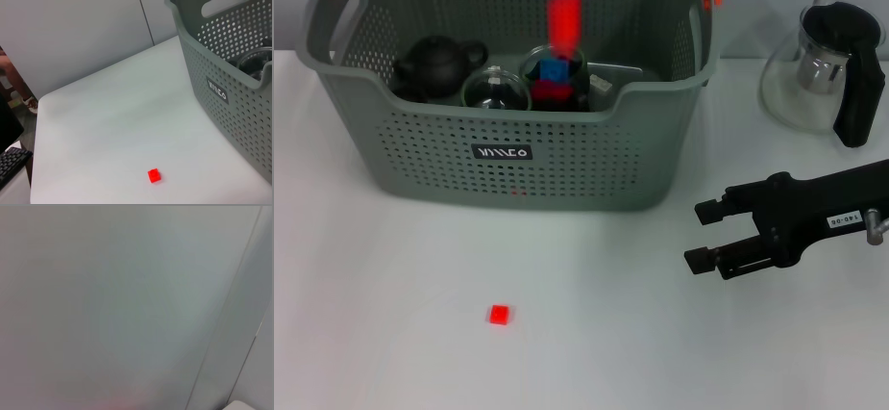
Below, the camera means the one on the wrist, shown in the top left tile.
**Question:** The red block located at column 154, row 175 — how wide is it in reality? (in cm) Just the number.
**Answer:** 2

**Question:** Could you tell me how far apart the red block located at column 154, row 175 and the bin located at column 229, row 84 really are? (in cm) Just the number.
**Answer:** 18

